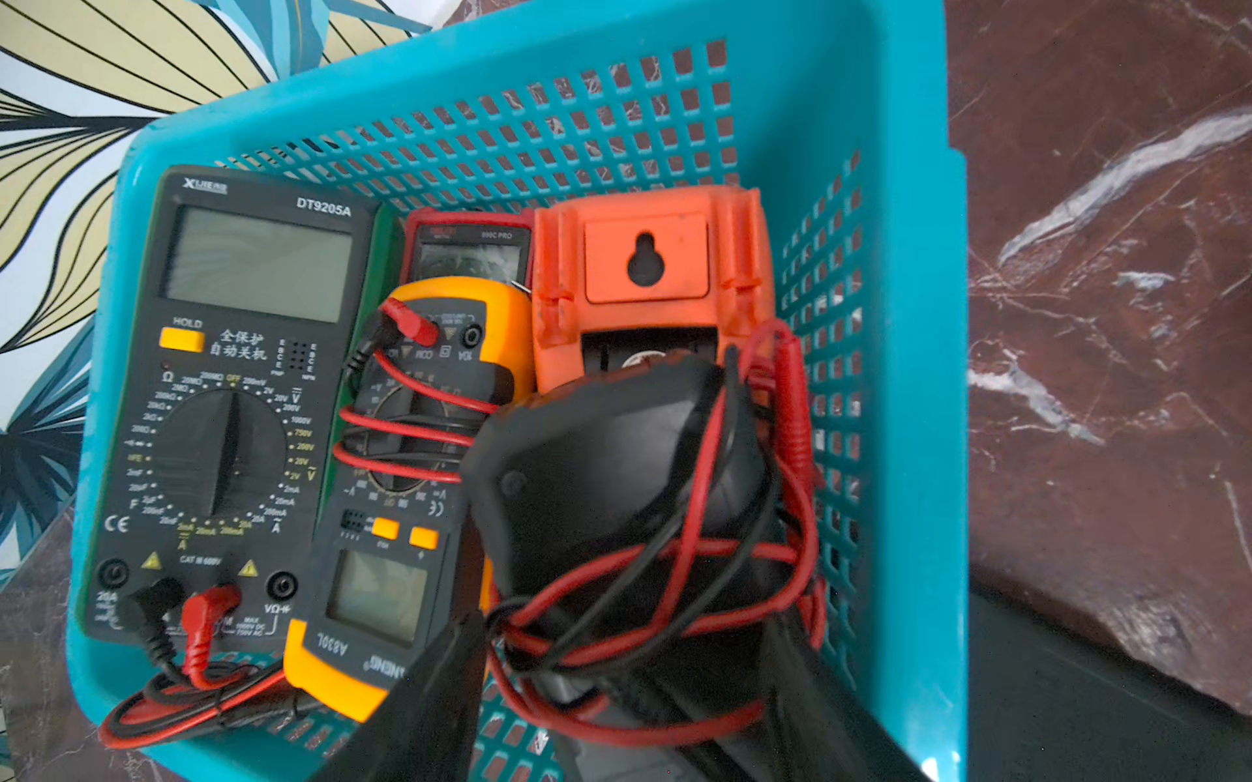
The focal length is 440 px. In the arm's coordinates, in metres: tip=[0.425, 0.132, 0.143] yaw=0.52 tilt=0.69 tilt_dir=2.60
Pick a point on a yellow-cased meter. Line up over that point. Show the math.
Yellow-cased meter: at (406, 515)
Where the gripper would land: (617, 636)
Offset right in the image: about -0.085 m
Offset up in the image: about 0.015 m
Image right, in the arm's axes = (cos(yaw), sin(yaw)) = (cos(0.52), sin(0.52)) = (0.868, 0.497)
Image up, in the arm's axes = (-sin(yaw), cos(yaw)) = (-0.497, 0.868)
Move = offset right * image right + offset up * image up = -0.085 * (0.868, 0.497) + 0.015 * (-0.497, 0.868) = (-0.081, -0.029) m
Goal = tip + move = (0.425, 0.132) + (-0.081, -0.029) = (0.344, 0.103) m
Distance to move = sqrt((-0.081)^2 + (-0.029)^2) = 0.086 m
Lined up already (within 0.02 m)? 0.086 >= 0.02, so no
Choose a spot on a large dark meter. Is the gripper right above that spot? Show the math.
Large dark meter: at (231, 405)
Where the gripper would land: (617, 636)
Offset right in the image: about -0.158 m
Offset up in the image: about 0.050 m
Image right, in the arm's axes = (cos(yaw), sin(yaw)) = (cos(0.52), sin(0.52)) = (0.868, 0.497)
Image up, in the arm's axes = (-sin(yaw), cos(yaw)) = (-0.497, 0.868)
Move = offset right * image right + offset up * image up = -0.158 * (0.868, 0.497) + 0.050 * (-0.497, 0.868) = (-0.162, -0.035) m
Goal = tip + move = (0.425, 0.132) + (-0.162, -0.035) = (0.263, 0.097) m
Distance to move = sqrt((-0.162)^2 + (-0.035)^2) = 0.166 m
Lined up (within 0.02 m)? 0.166 >= 0.02, so no
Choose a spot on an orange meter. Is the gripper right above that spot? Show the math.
Orange meter: at (649, 271)
Where the gripper would land: (617, 636)
Offset right in the image: about -0.005 m (measured parallel to the ground, though from here the point appears right of the landing spot)
Offset up in the image: about 0.090 m
Image right, in the arm's axes = (cos(yaw), sin(yaw)) = (cos(0.52), sin(0.52)) = (0.868, 0.497)
Image up, in the arm's axes = (-sin(yaw), cos(yaw)) = (-0.497, 0.868)
Move = offset right * image right + offset up * image up = -0.005 * (0.868, 0.497) + 0.090 * (-0.497, 0.868) = (-0.049, 0.076) m
Goal = tip + move = (0.425, 0.132) + (-0.049, 0.076) = (0.376, 0.208) m
Distance to move = sqrt((-0.049)^2 + 0.076^2) = 0.090 m
Lined up (within 0.02 m)? 0.090 >= 0.02, so no
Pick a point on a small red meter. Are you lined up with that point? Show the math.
Small red meter: at (467, 251)
Where the gripper would land: (617, 636)
Offset right in the image: about -0.105 m
Offset up in the image: about 0.122 m
Image right, in the arm's axes = (cos(yaw), sin(yaw)) = (cos(0.52), sin(0.52)) = (0.868, 0.497)
Image up, in the arm's axes = (-sin(yaw), cos(yaw)) = (-0.497, 0.868)
Move = offset right * image right + offset up * image up = -0.105 * (0.868, 0.497) + 0.122 * (-0.497, 0.868) = (-0.152, 0.054) m
Goal = tip + move = (0.425, 0.132) + (-0.152, 0.054) = (0.273, 0.186) m
Distance to move = sqrt((-0.152)^2 + 0.054^2) = 0.161 m
Lined up (within 0.02 m)? 0.161 >= 0.02, so no
